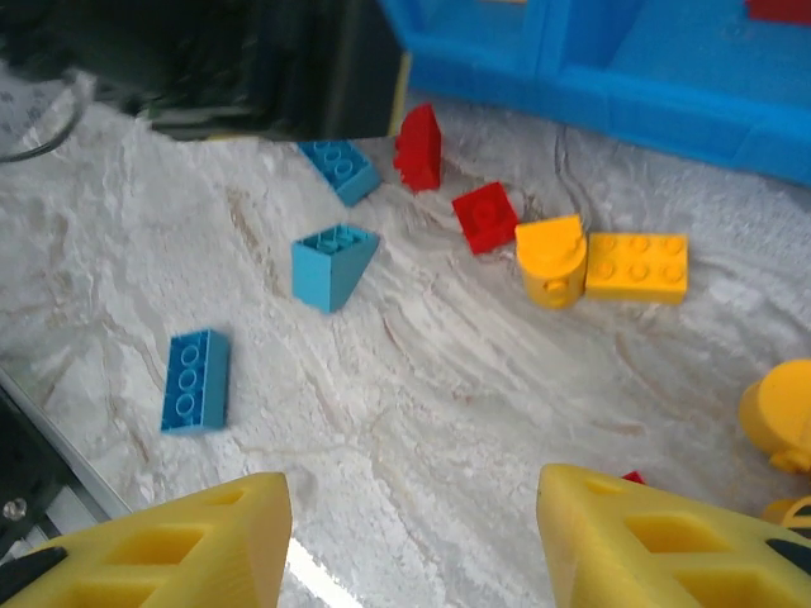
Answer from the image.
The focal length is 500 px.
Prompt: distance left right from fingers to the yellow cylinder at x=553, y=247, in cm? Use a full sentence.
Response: Compared with the fingertips, the yellow cylinder at x=553, y=247 sits off to the side by 7.1 cm right.

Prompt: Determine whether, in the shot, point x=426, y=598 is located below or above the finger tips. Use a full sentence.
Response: Point x=426, y=598 appears below the finger tips in the shot.

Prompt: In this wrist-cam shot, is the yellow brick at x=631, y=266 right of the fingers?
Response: yes

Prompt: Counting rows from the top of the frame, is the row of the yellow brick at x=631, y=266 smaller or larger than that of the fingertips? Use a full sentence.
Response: The row number is smaller for the yellow brick at x=631, y=266.

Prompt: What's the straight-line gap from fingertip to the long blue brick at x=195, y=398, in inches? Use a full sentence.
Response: The distance separating the long blue brick at x=195, y=398 from the fingertips is 9.8 in.

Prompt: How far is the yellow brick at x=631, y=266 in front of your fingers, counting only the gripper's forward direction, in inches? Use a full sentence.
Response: The axial distance from the jaws to the yellow brick at x=631, y=266 is 6.6 in.

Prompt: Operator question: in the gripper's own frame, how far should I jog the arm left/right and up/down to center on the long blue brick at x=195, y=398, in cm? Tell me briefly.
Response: You'd move 13.1 cm left and 11.0 cm down.

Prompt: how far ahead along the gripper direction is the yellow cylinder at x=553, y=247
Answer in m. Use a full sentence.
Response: The forward distance from the fingertips along the gripper's pointing direction to the yellow cylinder at x=553, y=247 is 0.161 m.

